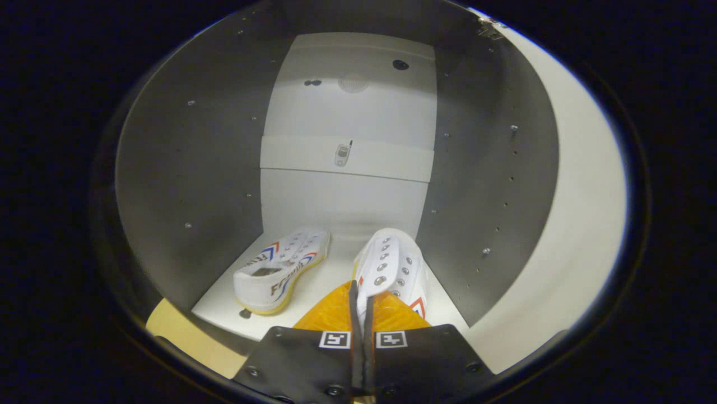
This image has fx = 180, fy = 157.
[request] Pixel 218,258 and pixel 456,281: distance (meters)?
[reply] around 0.344 m
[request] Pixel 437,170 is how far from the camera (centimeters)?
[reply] around 31.8 cm
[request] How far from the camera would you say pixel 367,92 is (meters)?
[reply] around 0.294 m
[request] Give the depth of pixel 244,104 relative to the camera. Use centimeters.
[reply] around 19.8 cm
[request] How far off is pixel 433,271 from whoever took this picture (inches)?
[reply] around 11.5 in
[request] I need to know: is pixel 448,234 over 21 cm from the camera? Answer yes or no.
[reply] yes
